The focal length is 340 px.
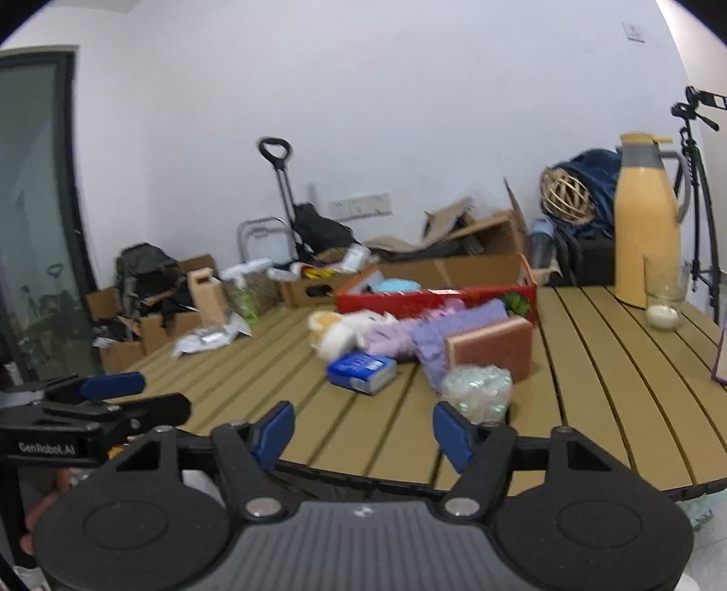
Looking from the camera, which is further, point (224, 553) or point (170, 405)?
point (170, 405)

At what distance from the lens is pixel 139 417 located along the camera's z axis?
0.468ft

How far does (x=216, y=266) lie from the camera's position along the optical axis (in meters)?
1.622

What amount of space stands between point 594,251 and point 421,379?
2.206 ft

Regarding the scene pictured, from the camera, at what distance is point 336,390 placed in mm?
418

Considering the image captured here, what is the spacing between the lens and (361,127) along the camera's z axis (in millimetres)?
1145

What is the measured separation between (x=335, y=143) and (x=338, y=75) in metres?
0.306

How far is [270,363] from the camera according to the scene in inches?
21.05

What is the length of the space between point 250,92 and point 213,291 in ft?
3.613

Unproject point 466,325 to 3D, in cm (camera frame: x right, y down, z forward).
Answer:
(12.3, -0.4, 39.9)

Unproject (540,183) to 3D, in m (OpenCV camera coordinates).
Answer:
(0.596, -0.491, 0.959)

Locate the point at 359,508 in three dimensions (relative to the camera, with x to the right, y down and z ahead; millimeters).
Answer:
(-1, 34, 57)

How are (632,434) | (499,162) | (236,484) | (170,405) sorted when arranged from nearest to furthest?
(236,484)
(170,405)
(632,434)
(499,162)

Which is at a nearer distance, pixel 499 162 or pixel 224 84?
pixel 499 162

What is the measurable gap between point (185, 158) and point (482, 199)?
1474 millimetres

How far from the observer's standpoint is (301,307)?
2.636ft

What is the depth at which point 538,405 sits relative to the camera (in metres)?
0.310

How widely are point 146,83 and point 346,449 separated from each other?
7.529ft

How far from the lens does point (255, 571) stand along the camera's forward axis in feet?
0.128

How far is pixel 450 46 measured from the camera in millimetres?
896

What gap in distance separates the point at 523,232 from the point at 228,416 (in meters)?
0.826

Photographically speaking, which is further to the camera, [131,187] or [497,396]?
[131,187]

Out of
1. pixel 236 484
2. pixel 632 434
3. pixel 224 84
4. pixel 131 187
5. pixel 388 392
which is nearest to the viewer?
pixel 236 484
